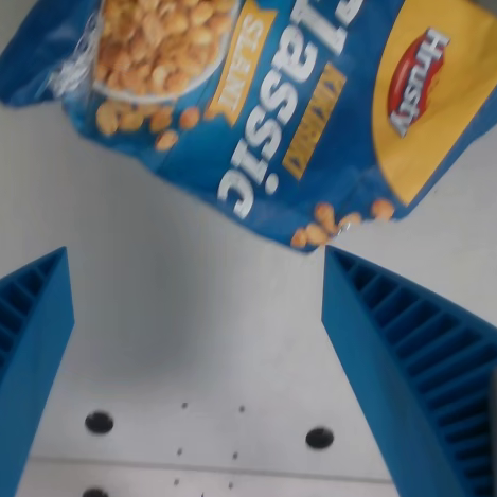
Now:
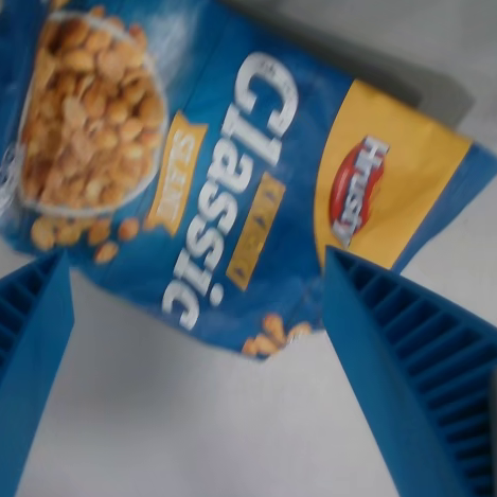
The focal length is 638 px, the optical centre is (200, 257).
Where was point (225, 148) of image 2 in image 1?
[291, 36]
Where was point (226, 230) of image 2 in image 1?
[284, 120]
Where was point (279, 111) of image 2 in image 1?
[347, 0]
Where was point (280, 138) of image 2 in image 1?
[346, 27]
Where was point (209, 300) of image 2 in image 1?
[264, 189]
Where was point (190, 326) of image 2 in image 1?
[243, 215]
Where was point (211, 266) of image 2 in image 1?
[268, 156]
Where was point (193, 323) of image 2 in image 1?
[246, 212]
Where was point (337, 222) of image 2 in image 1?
[395, 112]
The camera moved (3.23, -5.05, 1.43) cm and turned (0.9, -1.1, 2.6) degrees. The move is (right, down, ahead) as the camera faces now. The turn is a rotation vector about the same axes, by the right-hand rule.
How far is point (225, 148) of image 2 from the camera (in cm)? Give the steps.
Same point in image 1: (291, 36)
Lens distortion: small
With the camera's turn undone = (291, 36) rotated by (-0.9, 1.1, -2.6) degrees = (293, 42)
Parallax in y = 42 - 148 = -106 px
Pixels from centre = 42 - 257 = -215 px
Depth = (focal length * move down - pixels from centre * move ahead) / parallax = (638 * (-5.05) - (-215) * 1.43) / (-106) = (-3221.9 - (-307.45)) / (-106) = -2914.45 / (-106) = 27.5 cm
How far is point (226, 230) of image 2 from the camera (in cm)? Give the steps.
Same point in image 1: (284, 120)
Lens distortion: small
With the camera's turn undone = (284, 120) rotated by (-0.9, 1.1, -2.6) degrees = (290, 126)
Parallax in y = 126 - 230 = -104 px
Pixels from centre = 126 - 257 = -131 px
Depth = (focal length * move down - pixels from centre * move ahead) / parallax = (638 * (-5.05) - (-131) * 1.43) / (-104) = (-3221.9 - (-187.33)) / (-104) = -3034.57 / (-104) = 29.2 cm
